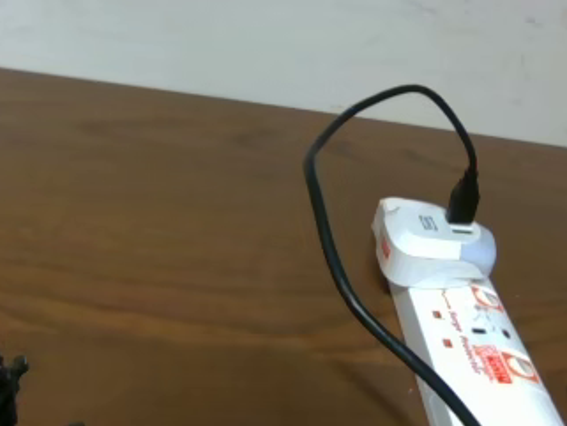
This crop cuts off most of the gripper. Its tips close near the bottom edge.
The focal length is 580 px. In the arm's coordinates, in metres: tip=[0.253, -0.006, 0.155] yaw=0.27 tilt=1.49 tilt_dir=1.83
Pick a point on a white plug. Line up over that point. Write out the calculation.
White plug: pixel (438, 235)
Spot straight below the gripper: below the image
Error right in the image ≈ 0.104 m
Error up in the image ≈ 0.224 m
Image right, in the arm's axes = (cos(yaw), sin(yaw)) = (cos(0.27), sin(0.27)) = (0.964, 0.267)
Image up, in the arm's axes = (-sin(yaw), cos(yaw)) = (-0.267, 0.964)
Move = error right · image right + error up · image up = 0.104 · (0.964, 0.267) + 0.224 · (-0.267, 0.964) = (0.040, 0.244) m
Goal = tip + move = (0.253, -0.006) + (0.040, 0.244) = (0.293, 0.238) m
Distance to move = √(0.040² + 0.244²) = 0.247 m
Lined up before the move (within 0.02 m)? 0.247 ≥ 0.02, so no
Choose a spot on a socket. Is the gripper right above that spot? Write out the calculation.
Socket: pixel (472, 331)
Spot straight below the gripper: below the image
Error right in the image ≈ 0.123 m
Error up in the image ≈ 0.181 m
Image right, in the arm's axes = (cos(yaw), sin(yaw)) = (cos(0.27), sin(0.27)) = (0.964, 0.267)
Image up, in the arm's axes = (-sin(yaw), cos(yaw)) = (-0.267, 0.964)
Move = error right · image right + error up · image up = 0.123 · (0.964, 0.267) + 0.181 · (-0.267, 0.964) = (0.070, 0.207) m
Goal = tip + move = (0.253, -0.006) + (0.070, 0.207) = (0.323, 0.201) m
Distance to move = √(0.070² + 0.207²) = 0.219 m
Lined up (within 0.02 m)? 0.219 ≥ 0.02, so no
